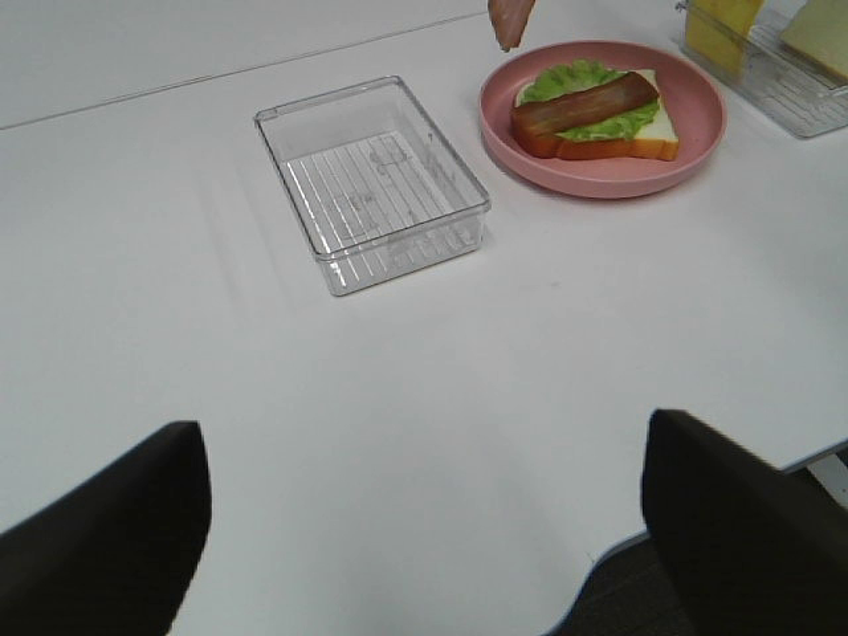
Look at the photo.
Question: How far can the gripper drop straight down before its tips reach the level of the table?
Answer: 247mm

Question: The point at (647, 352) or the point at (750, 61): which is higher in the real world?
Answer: the point at (750, 61)

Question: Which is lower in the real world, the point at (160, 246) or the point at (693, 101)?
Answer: the point at (160, 246)

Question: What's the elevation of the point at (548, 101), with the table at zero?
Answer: 34mm

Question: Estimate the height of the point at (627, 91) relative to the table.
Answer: 37mm

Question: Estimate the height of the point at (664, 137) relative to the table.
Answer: 25mm

